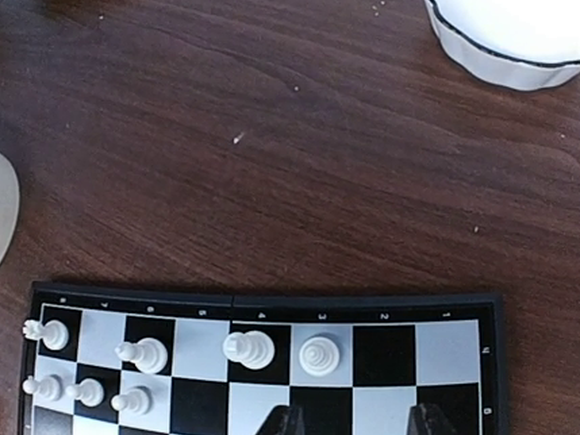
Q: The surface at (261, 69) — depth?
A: Roughly 0.312 metres from the viewpoint.
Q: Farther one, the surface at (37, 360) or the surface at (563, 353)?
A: I think the surface at (37, 360).
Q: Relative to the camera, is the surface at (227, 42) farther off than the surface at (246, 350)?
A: Yes.
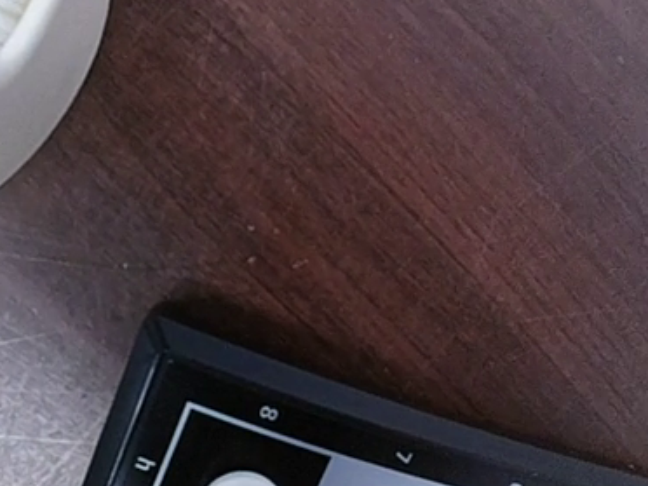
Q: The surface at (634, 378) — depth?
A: Roughly 0.154 metres from the viewpoint.
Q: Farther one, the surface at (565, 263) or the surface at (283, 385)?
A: I think the surface at (565, 263).
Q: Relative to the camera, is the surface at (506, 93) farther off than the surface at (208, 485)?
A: Yes.
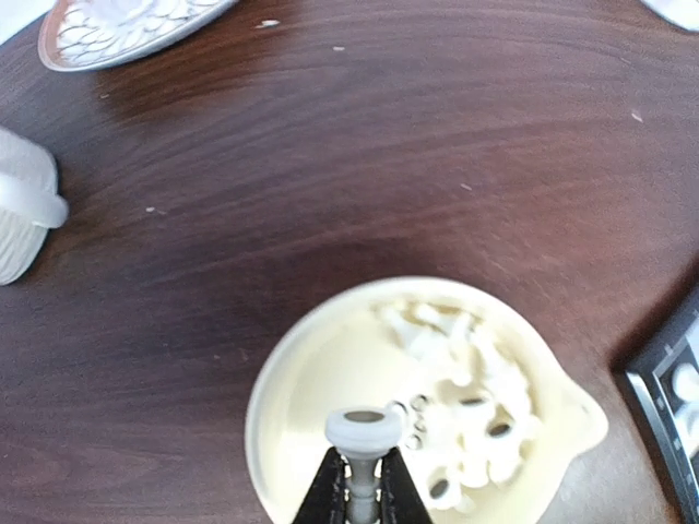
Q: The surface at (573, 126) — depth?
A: Roughly 0.182 metres from the viewpoint.
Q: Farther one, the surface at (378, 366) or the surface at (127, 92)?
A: I think the surface at (127, 92).
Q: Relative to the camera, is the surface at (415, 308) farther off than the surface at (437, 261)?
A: No.
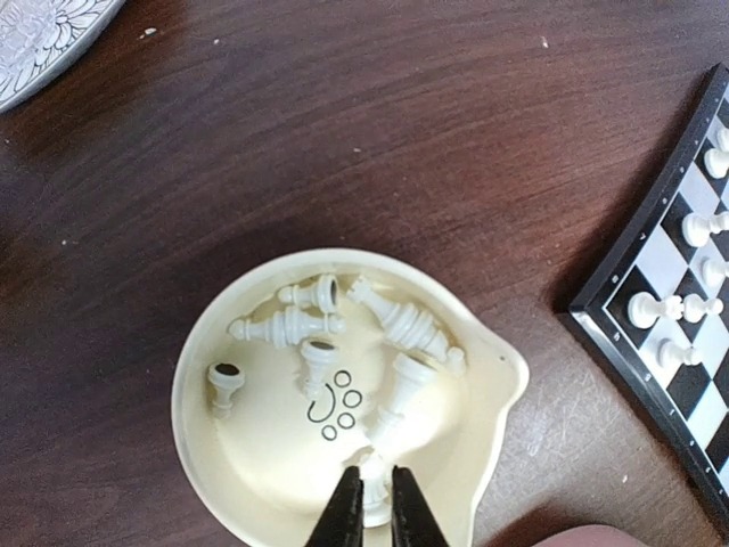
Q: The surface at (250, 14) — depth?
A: Roughly 0.184 metres from the viewpoint.
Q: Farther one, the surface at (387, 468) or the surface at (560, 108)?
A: I think the surface at (560, 108).
